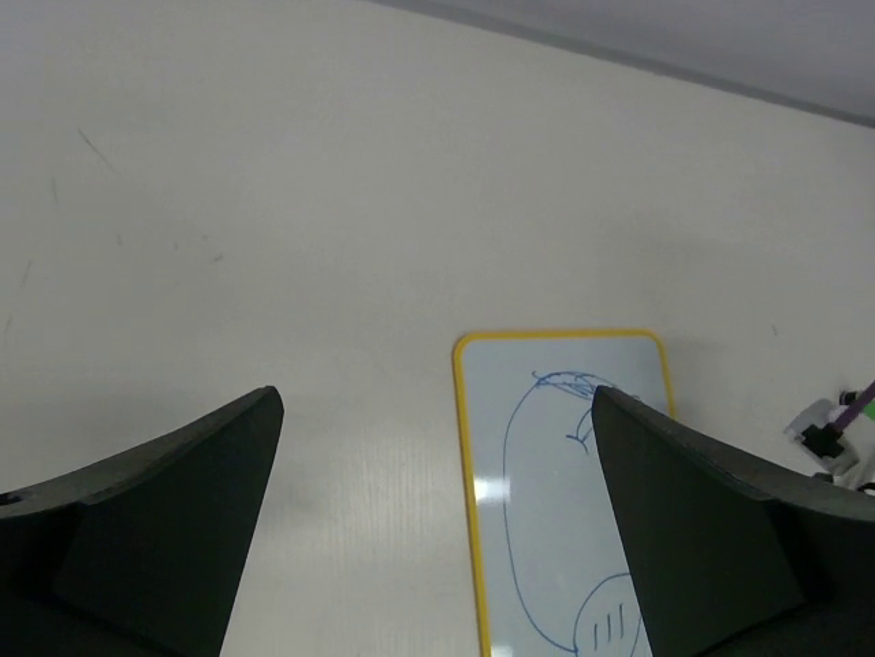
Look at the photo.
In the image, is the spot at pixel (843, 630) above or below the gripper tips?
Below

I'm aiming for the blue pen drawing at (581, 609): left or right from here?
Right

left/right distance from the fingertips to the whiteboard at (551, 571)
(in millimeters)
87 millimeters to the right

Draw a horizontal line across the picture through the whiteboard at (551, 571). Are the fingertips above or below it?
Above

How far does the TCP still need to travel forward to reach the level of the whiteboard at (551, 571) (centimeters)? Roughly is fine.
Around 4 centimeters

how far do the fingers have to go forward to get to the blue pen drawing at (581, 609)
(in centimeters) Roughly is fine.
Around 2 centimeters

